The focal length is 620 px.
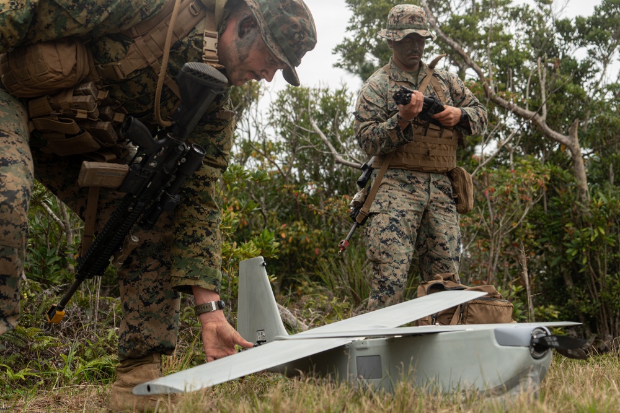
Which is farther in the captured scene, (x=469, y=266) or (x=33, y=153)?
(x=469, y=266)

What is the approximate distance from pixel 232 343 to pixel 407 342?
2.56ft

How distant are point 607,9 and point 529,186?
10.6 ft

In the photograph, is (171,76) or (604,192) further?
(604,192)

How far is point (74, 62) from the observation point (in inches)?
98.5

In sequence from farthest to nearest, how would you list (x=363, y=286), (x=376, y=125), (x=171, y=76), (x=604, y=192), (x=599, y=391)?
(x=604, y=192) → (x=363, y=286) → (x=376, y=125) → (x=171, y=76) → (x=599, y=391)

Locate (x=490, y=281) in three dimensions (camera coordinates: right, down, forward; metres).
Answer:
(1.91, 0.79, 6.57)

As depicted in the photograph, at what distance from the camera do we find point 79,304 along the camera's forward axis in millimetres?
4605

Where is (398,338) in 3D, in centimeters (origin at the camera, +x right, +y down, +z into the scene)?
(36, 53, 250)

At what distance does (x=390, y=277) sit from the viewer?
391cm

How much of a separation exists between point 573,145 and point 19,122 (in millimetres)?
6790

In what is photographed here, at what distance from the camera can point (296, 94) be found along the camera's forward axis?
335 inches

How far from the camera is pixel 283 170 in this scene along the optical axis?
833 centimetres

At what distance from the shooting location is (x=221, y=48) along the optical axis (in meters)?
2.75

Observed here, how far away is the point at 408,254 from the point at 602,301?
4.01 metres

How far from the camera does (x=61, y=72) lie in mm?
2471

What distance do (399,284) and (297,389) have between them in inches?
60.9

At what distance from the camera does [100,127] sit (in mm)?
2697

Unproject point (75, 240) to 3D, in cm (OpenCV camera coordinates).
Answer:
(-203, 30, 539)

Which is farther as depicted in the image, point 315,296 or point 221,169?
point 315,296

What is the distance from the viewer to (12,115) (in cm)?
244

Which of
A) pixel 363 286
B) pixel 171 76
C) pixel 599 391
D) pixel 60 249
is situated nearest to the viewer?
pixel 599 391

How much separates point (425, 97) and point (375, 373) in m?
2.06
